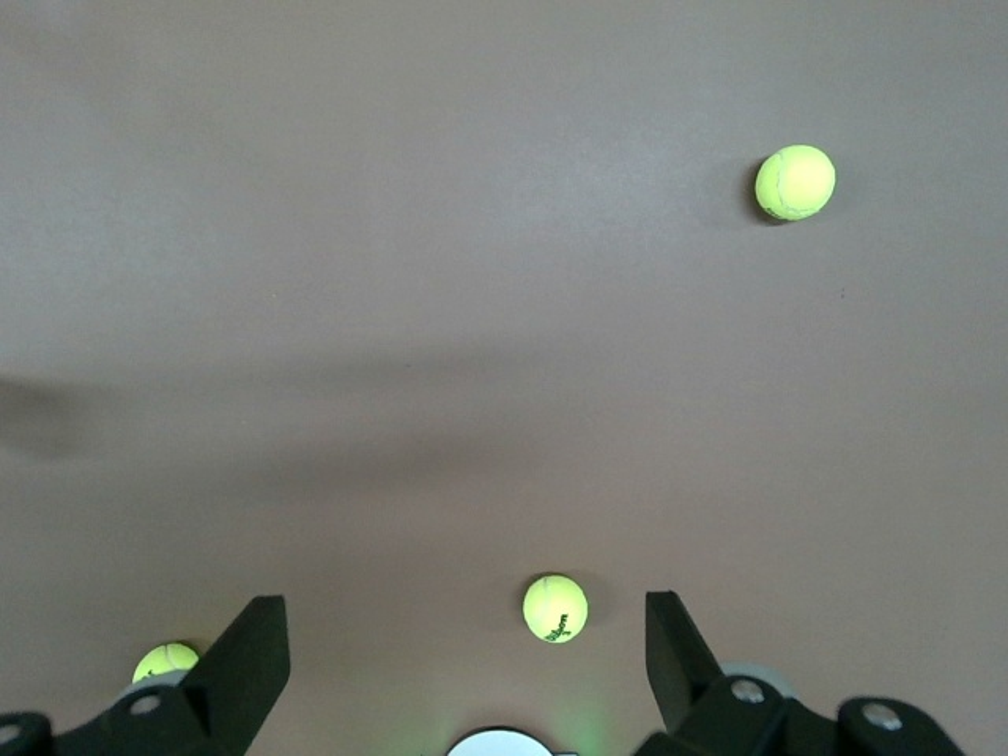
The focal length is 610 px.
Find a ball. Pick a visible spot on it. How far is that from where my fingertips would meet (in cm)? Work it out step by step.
Where the fingertips would meet: at (467, 602), depth ≈ 16.4 cm
Ball: at (796, 180), depth ≈ 53.6 cm
Forward = object depth - fingertip depth = 53.6 - 16.4 = 37.2 cm
Right of the fingertips ≈ 26.6 cm
Down from the fingertips ≈ -23.7 cm
Distance = √(forward² + right² + down²) = √(37.2² + 26.6² + (-23.7)²) = 51.5 cm
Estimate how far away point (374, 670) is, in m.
0.711
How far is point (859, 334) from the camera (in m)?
0.616
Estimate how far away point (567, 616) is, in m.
0.639
